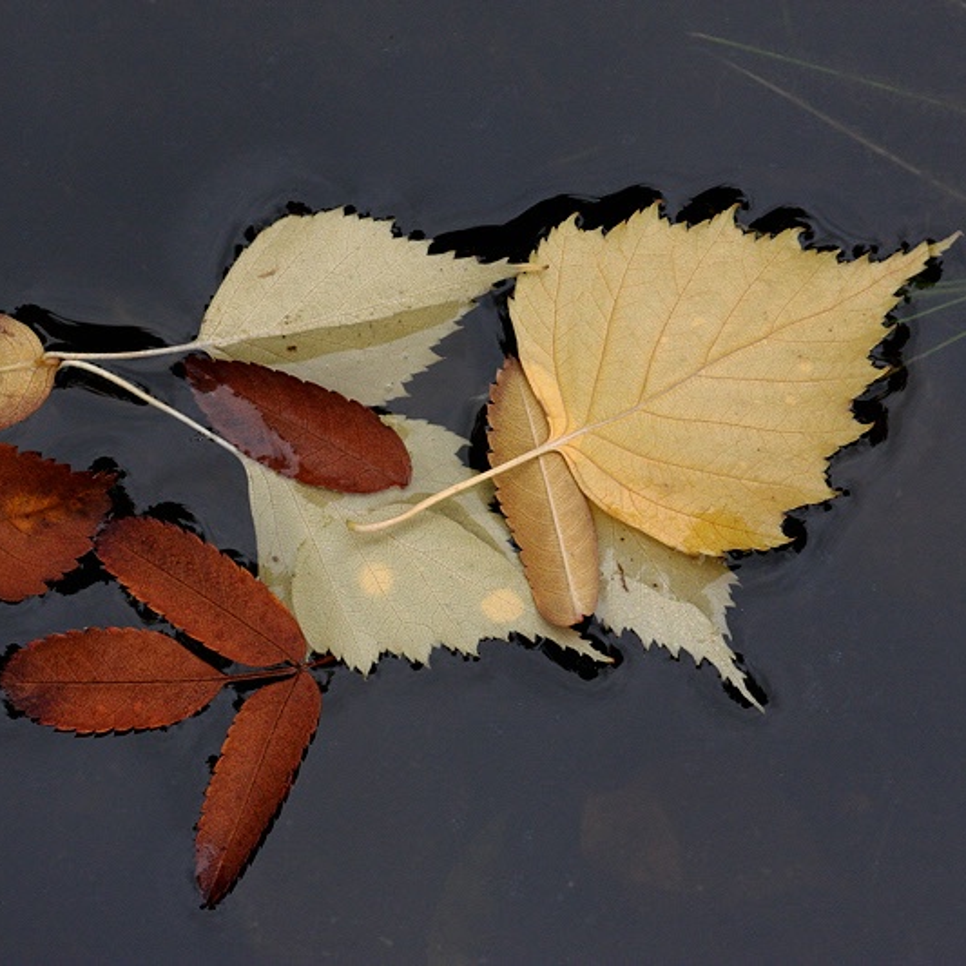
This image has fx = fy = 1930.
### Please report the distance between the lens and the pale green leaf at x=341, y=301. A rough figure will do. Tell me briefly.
Estimated at 25 cm.

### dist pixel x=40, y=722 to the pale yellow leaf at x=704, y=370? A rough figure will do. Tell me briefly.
10 cm

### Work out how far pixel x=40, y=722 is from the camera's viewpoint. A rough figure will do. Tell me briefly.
Roughly 25 cm.

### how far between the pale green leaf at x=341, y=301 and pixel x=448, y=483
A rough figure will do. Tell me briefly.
I get 3 cm.

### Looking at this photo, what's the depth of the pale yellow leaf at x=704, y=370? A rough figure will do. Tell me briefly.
Looks like 24 cm.

